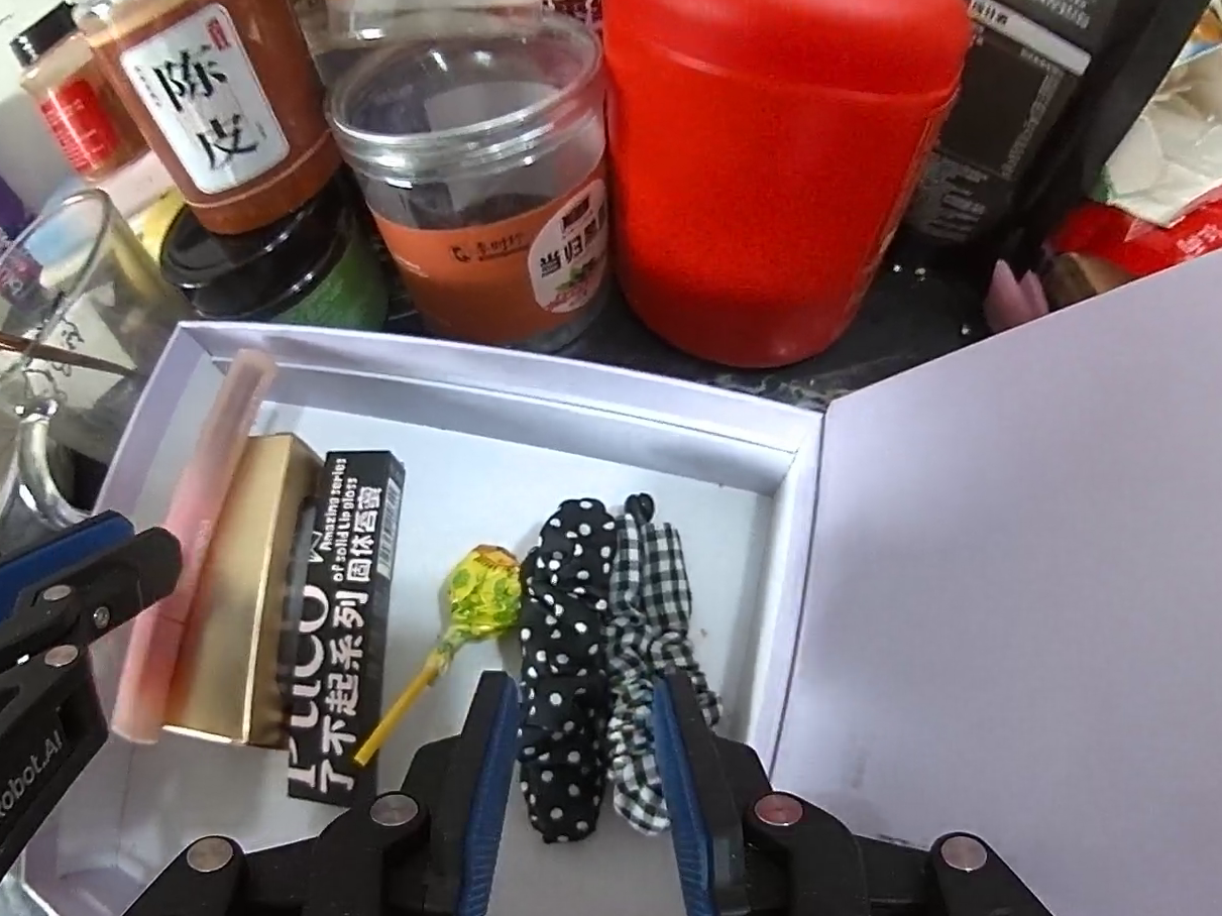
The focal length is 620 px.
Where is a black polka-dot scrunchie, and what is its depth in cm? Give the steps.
Location: (561, 572)
Opposite edges: (521, 668), (605, 672)
Apparent size = √((605 − 521)² + (672 − 668)²) = 84 px
Actual size ≈ 2.3 cm
Distance = focal length × actual size ÷ apparent size = 620 × 2.3 ÷ 84 = 17.0 cm
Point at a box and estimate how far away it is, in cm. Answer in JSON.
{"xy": [337, 695], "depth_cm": 17.6}
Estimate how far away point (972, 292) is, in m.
0.229
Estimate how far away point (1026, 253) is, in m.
0.193
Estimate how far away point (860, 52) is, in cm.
9.7
